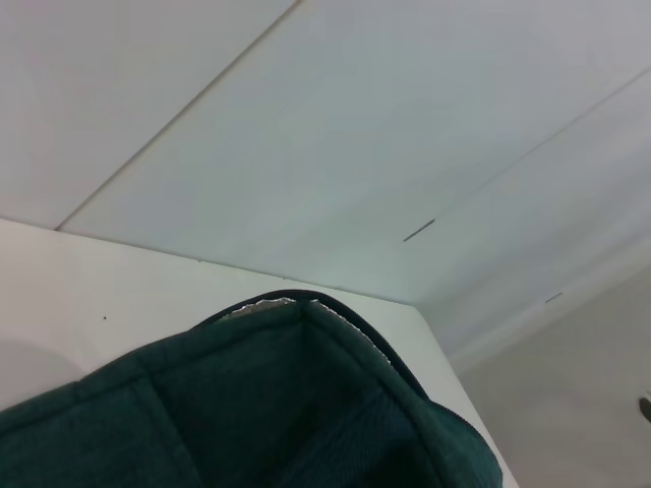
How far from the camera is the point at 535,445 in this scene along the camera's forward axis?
1449 millimetres

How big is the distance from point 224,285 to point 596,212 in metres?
0.595

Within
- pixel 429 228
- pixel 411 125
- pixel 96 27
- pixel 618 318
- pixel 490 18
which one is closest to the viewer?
pixel 96 27

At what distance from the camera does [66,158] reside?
0.368 meters

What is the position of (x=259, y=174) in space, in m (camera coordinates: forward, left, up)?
(0.464, 0.045, 0.054)

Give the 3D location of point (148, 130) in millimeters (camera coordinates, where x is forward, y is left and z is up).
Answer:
(377, 104, 70)

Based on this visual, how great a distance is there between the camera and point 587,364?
141.6 centimetres

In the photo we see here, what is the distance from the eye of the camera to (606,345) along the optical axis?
1401 mm

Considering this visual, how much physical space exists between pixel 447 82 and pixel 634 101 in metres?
0.269

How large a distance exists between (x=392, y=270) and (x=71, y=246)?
0.421 meters

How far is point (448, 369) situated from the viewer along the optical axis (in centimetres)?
88.9

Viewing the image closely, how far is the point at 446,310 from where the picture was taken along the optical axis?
3.325ft

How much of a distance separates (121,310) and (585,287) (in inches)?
43.57

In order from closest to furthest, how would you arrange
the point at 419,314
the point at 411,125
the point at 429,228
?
the point at 411,125
the point at 429,228
the point at 419,314

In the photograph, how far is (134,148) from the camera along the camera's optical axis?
1.265 ft

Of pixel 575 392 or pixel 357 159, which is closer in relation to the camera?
pixel 357 159

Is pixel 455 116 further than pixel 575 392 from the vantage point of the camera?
No

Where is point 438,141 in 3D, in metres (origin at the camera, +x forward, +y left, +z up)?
(0.530, -0.102, 0.090)

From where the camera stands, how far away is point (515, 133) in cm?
57.6

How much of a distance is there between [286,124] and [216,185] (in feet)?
0.233

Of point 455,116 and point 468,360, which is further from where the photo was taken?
point 468,360

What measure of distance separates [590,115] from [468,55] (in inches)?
8.90

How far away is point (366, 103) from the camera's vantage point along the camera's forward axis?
442mm
